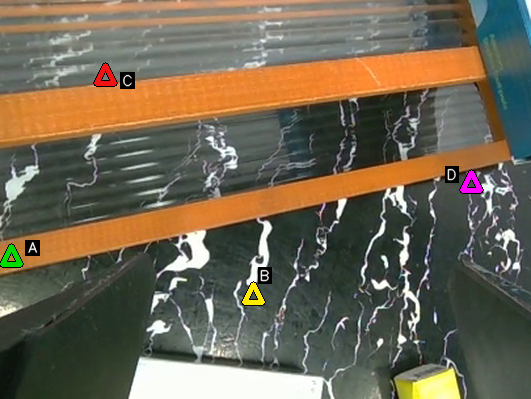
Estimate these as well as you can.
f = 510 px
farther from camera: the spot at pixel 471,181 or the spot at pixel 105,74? spot at pixel 471,181
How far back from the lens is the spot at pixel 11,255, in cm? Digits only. 33.1
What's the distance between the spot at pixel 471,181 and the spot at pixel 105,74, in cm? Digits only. 33.7
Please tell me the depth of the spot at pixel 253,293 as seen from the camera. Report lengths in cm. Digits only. 39.6
